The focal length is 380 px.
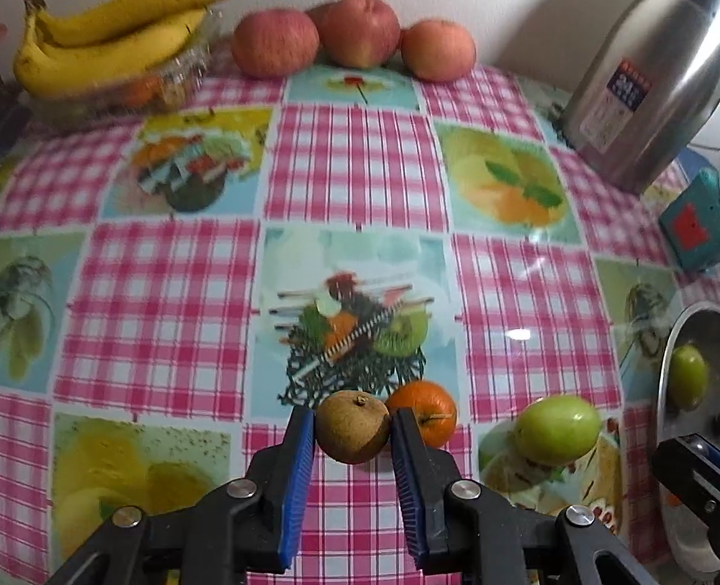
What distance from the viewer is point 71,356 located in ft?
0.589

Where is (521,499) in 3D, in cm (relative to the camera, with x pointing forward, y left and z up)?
(18.1, -9.4, -11.7)

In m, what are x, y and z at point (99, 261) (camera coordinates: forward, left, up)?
(0.208, 0.171, 0.023)

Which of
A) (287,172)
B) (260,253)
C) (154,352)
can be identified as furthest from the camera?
(287,172)

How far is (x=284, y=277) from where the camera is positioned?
0.221m

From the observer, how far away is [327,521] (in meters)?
0.166

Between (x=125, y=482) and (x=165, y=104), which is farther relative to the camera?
(x=165, y=104)

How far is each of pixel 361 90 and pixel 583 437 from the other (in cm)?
31.7

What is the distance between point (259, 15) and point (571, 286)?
13.23 inches

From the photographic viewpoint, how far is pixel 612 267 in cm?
26.3

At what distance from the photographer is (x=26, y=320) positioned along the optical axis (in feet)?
0.598

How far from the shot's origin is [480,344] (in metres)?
0.218

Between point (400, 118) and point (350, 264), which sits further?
point (400, 118)

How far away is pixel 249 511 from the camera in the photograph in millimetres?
67

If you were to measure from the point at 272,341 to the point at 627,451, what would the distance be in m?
0.247

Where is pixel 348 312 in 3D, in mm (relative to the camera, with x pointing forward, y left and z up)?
(217, 6, -11)

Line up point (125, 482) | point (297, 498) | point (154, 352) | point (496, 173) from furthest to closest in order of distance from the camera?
point (496, 173), point (154, 352), point (125, 482), point (297, 498)

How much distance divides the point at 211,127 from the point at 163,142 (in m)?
0.041

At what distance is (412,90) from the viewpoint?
0.321 metres

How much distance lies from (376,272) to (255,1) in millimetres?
315

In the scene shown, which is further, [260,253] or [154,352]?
[260,253]

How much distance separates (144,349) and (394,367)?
143 mm

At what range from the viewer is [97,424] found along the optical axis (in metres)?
0.166
